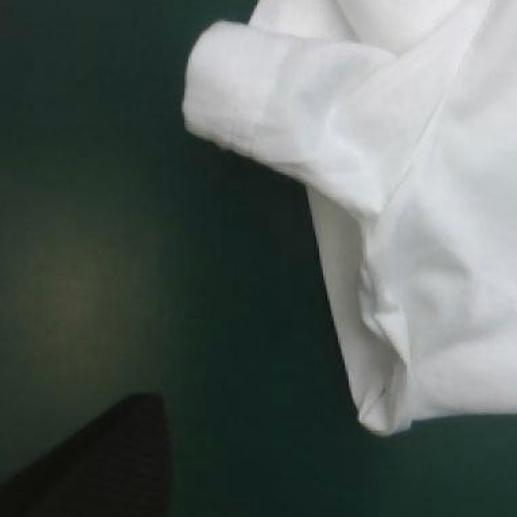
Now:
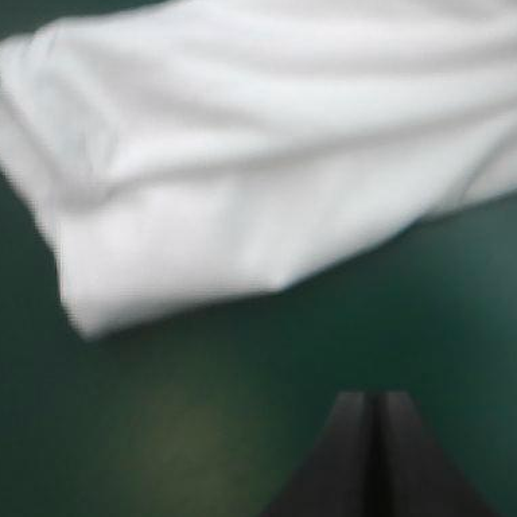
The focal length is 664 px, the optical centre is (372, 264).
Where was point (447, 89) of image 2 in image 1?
out of view
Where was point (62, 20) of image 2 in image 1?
out of view
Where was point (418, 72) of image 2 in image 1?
out of view
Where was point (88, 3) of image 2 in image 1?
out of view
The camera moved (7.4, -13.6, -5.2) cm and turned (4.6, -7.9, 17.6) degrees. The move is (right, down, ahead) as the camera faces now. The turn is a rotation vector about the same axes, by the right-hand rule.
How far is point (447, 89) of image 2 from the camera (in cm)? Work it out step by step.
Match in image 1: out of view, so can't triangulate
Estimated depth ≈ 28.8 cm
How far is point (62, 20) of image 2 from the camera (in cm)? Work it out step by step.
Match in image 1: out of view, so can't triangulate
Estimated depth ≈ 30.7 cm
